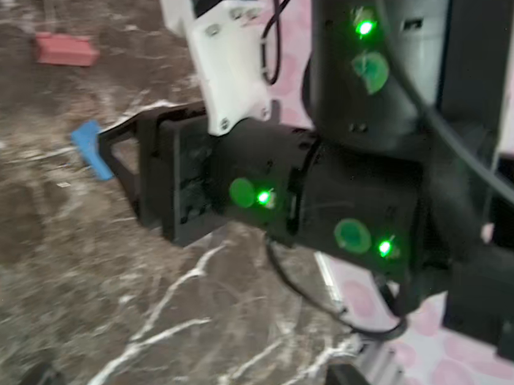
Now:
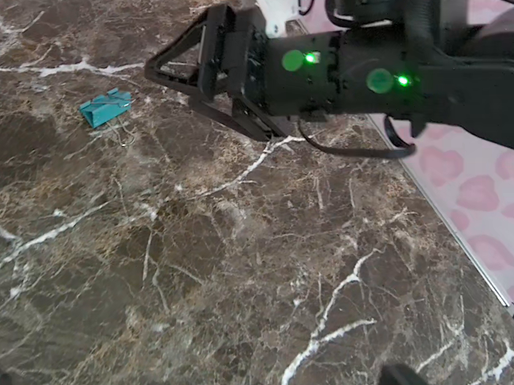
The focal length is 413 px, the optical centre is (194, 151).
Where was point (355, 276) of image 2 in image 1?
[199, 271]
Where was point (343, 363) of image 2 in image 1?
[163, 368]
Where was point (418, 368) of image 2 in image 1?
[241, 369]
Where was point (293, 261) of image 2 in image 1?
[132, 250]
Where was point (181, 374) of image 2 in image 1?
out of view
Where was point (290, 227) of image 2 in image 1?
hidden
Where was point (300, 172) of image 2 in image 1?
hidden
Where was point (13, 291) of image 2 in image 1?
out of view
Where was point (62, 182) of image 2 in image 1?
out of view
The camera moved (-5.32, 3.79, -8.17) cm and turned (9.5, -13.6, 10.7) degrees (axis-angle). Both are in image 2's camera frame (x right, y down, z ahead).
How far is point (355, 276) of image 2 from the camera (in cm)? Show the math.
In image 1: (199, 271)
Lens distortion: small, but non-square pixels can throw off triangulation
Depth: about 47.2 cm
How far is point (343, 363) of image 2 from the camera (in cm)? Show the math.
In image 1: (163, 368)
Lens distortion: small, but non-square pixels can throw off triangulation
Depth: about 41.2 cm
